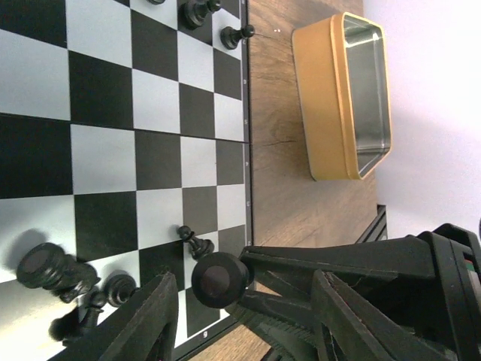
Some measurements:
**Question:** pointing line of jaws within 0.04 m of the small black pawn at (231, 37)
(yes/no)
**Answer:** no

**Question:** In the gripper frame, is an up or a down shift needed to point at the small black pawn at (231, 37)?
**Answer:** up

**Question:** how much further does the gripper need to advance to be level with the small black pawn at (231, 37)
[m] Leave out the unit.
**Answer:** 0.163

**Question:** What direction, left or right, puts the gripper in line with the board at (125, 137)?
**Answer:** left

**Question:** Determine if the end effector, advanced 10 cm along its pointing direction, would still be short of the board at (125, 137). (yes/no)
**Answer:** no

